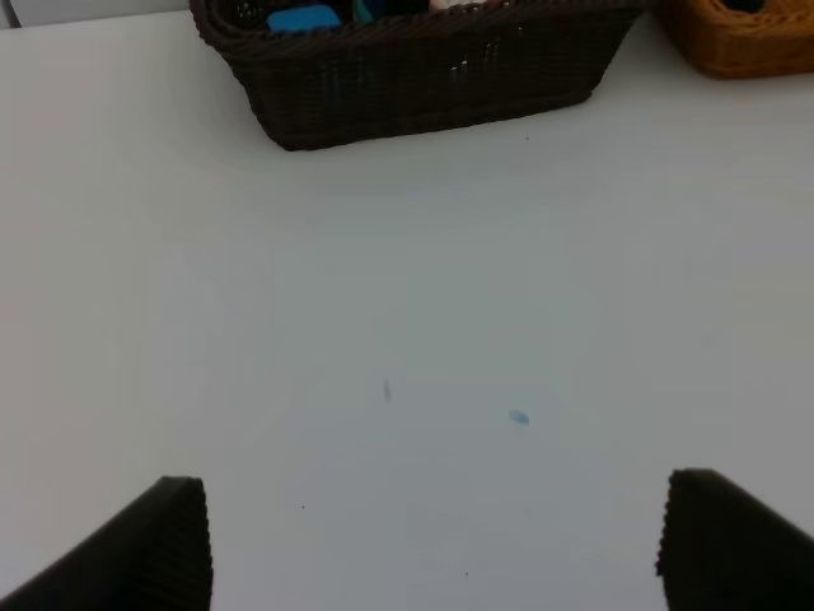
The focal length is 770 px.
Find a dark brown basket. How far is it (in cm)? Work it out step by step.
Position in the image: (420, 89)
Edge pixels: (234, 75), (602, 75)
Span in pixels = 602 − 234 = 368 px
Actual span ≈ 25.3 cm
Depth = focal length × actual span ÷ span in pixels = 770 × 25.3 ÷ 368 = 52.9 cm
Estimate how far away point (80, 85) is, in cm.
58.6
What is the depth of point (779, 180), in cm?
53.2
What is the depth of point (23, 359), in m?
0.42
